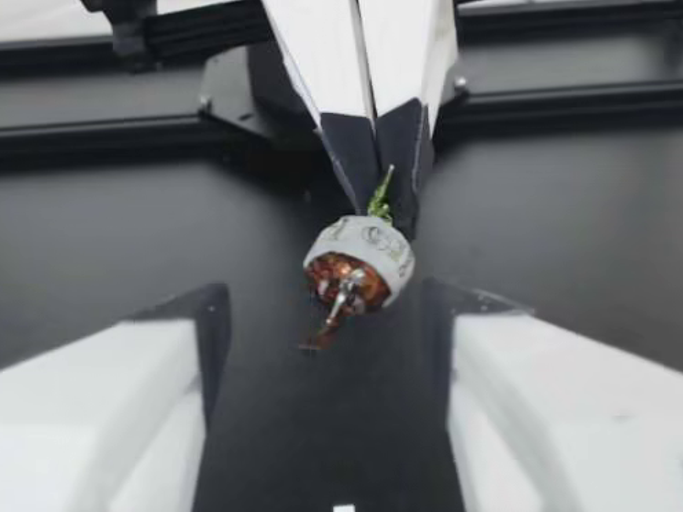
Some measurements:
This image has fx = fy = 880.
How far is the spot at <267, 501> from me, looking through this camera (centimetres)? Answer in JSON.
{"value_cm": 38.8}
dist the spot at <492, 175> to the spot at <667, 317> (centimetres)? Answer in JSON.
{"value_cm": 16.5}
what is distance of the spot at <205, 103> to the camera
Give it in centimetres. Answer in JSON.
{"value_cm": 64.6}
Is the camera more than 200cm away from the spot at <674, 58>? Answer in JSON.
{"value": false}
